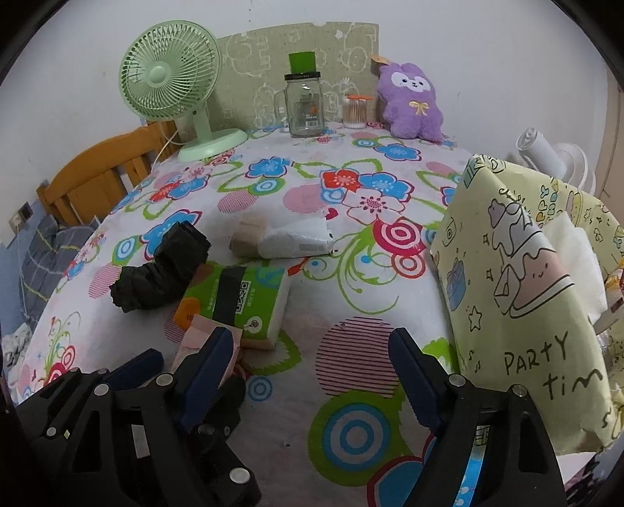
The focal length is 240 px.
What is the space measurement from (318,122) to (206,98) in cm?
22.6

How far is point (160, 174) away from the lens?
0.418m

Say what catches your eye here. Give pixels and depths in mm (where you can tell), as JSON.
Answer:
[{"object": "pink pack", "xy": [194, 335], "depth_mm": 135}, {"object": "white fan", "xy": [546, 152]}]

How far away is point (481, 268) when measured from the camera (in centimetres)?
10.1

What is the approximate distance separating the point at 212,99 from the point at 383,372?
68.4 cm

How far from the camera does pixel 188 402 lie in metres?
0.064

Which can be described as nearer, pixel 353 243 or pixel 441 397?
pixel 441 397

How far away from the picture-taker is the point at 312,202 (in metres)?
0.261

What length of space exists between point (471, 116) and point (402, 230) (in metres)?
0.587

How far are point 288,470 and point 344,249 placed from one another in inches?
6.75

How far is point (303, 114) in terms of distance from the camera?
1.312 feet

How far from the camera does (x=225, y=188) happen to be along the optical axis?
310 millimetres

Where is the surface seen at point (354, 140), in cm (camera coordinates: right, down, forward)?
(8.5, -24.3, 40.9)

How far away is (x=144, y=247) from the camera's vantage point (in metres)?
0.239

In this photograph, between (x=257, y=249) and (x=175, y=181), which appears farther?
(x=175, y=181)

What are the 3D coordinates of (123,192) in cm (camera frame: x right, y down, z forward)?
(-67.8, -27.4, 64.4)

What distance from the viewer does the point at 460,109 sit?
0.453 meters

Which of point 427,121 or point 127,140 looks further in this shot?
point 127,140
